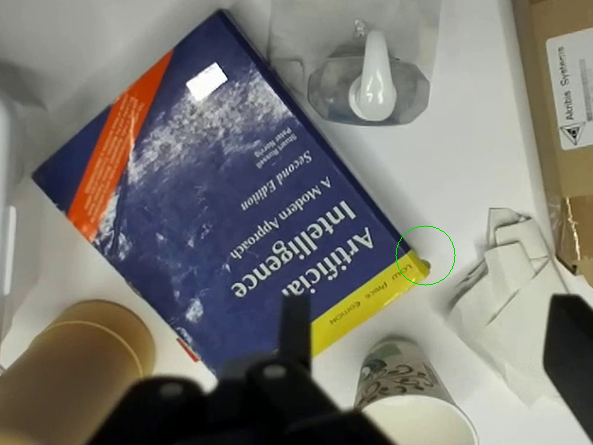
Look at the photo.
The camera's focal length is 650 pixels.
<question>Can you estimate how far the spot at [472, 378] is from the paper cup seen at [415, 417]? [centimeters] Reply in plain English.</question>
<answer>roughly 11.3 centimeters</answer>
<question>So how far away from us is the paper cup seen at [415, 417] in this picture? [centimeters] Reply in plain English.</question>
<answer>I'd estimate 44.2 centimeters.</answer>
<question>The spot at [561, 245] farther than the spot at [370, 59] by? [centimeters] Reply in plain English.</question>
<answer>Roughly 16.0 centimeters.</answer>
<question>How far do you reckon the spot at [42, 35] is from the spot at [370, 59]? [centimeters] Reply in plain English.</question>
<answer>It comes to 28.0 centimeters.</answer>
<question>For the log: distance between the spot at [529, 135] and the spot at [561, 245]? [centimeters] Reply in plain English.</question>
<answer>They're about 8.7 centimeters apart.</answer>
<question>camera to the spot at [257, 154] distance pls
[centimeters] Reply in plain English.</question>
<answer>Estimated at 45.7 centimeters.</answer>
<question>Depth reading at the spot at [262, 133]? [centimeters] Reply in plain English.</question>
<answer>Close to 45.3 centimeters.</answer>
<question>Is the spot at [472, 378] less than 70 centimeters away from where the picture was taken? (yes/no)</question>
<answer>yes</answer>
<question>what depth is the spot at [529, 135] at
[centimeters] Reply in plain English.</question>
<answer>49.1 centimeters or so.</answer>
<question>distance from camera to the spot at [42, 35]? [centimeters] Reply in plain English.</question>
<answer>Maybe 48.4 centimeters.</answer>
